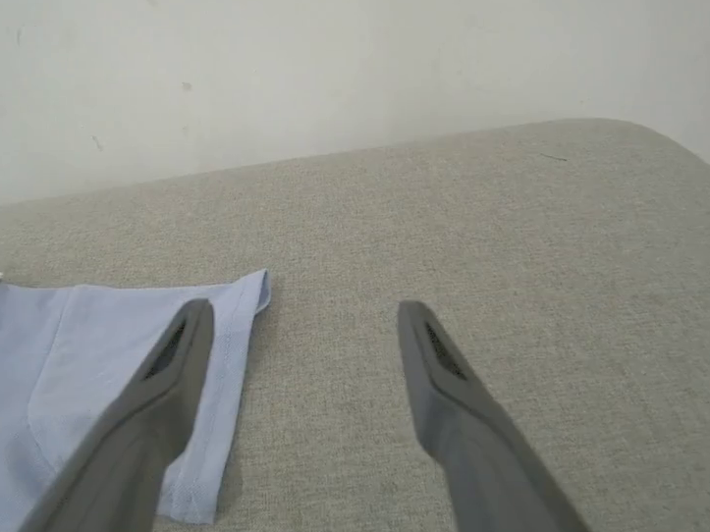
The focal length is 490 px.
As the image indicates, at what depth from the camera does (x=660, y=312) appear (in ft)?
0.89

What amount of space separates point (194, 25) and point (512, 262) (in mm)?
388

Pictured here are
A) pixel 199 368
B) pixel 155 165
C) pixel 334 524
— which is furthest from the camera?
pixel 155 165

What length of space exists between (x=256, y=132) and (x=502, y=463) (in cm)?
53.4

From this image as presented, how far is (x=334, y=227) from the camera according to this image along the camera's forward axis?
1.118 ft

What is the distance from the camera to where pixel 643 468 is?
0.21m

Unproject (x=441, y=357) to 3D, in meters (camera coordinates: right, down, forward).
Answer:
(0.016, 0.017, 0.093)

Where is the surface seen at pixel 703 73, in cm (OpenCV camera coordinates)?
(39.3, -21.9, 56.8)

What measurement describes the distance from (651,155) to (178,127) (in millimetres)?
468

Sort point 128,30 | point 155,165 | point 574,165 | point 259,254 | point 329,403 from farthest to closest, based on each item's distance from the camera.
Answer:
point 155,165, point 128,30, point 574,165, point 259,254, point 329,403

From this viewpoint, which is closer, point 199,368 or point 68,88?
point 199,368

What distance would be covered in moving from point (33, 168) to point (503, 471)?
65.2 centimetres

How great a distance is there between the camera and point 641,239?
318 mm

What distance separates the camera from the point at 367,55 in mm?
511

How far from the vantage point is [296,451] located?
217mm

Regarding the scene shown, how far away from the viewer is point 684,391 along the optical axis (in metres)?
0.23

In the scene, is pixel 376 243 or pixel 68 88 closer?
pixel 376 243

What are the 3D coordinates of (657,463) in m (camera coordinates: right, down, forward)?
(0.123, 0.081, 0.210)

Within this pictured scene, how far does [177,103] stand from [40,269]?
0.881 ft

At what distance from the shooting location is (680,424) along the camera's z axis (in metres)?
0.22

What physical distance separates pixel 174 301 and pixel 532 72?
464mm

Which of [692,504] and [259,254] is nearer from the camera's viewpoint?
[692,504]

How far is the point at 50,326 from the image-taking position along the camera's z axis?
10.78 inches
